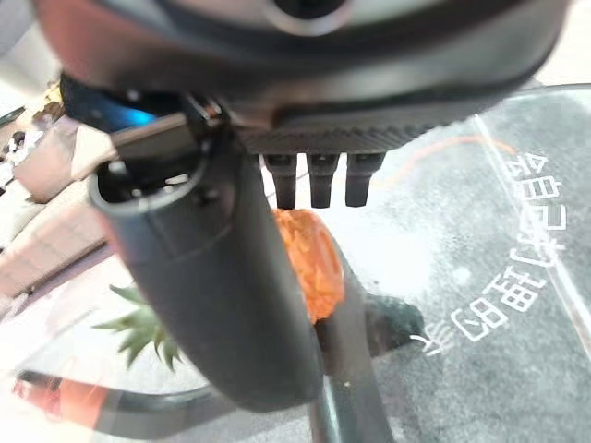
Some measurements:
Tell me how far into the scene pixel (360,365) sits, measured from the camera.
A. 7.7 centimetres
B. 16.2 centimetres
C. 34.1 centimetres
B
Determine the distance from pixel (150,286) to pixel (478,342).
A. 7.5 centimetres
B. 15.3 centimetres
B
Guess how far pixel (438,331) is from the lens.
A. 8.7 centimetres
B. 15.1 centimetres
B
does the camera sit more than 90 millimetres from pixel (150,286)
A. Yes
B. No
B
